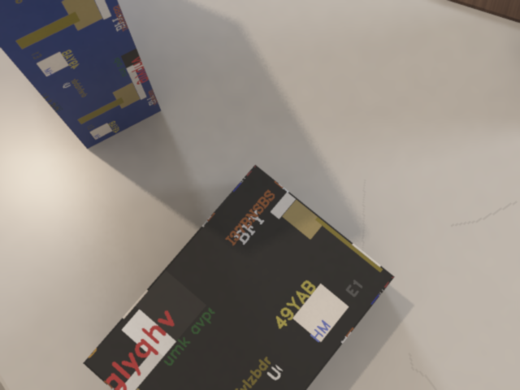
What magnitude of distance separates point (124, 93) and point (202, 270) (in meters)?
0.069

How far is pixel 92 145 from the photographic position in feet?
0.845

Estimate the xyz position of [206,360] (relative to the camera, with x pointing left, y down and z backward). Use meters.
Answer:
(0.018, 0.055, -0.215)

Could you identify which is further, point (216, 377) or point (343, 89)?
point (343, 89)

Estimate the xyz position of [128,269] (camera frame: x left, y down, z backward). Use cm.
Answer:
(5.0, 2.9, -24.8)

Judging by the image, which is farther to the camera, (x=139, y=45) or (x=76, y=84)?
(x=139, y=45)

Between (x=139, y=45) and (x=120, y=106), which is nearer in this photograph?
(x=120, y=106)

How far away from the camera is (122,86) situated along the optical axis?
22.5 centimetres

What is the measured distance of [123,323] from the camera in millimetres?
218

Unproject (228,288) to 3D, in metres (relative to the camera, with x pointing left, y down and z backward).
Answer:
(0.011, 0.032, -0.221)

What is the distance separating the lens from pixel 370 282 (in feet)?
0.727

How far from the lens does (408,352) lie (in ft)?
0.793

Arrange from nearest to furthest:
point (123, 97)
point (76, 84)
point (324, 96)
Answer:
1. point (76, 84)
2. point (123, 97)
3. point (324, 96)

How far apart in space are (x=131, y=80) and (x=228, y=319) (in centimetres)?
8.9

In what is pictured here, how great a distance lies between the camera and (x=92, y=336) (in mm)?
242

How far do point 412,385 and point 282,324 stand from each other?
6.0 centimetres

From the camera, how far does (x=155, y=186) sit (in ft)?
0.838

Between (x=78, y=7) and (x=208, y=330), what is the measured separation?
110 millimetres

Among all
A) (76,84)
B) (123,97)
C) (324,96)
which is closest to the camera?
(76,84)

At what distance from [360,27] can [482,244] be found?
0.336 ft

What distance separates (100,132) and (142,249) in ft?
0.159

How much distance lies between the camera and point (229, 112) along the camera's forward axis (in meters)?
0.263

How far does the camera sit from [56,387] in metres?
0.238
